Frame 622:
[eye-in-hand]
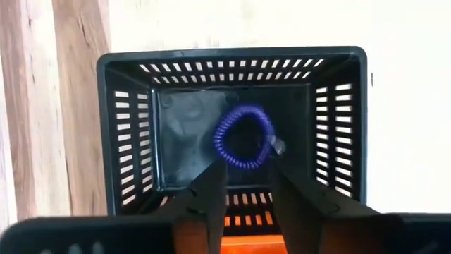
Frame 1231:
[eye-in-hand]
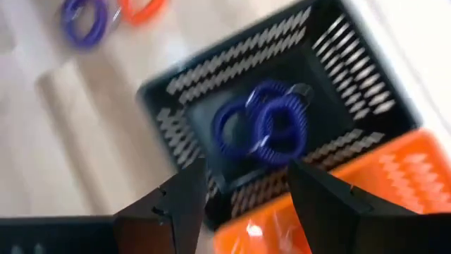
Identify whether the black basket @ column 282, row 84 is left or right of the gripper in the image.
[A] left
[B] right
B
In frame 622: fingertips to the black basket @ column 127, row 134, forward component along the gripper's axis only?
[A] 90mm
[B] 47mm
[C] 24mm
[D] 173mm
B
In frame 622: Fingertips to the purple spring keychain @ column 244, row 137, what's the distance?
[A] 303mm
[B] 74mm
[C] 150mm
B
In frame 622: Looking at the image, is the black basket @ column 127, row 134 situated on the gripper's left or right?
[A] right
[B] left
B
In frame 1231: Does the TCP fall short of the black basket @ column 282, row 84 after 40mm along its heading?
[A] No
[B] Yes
B
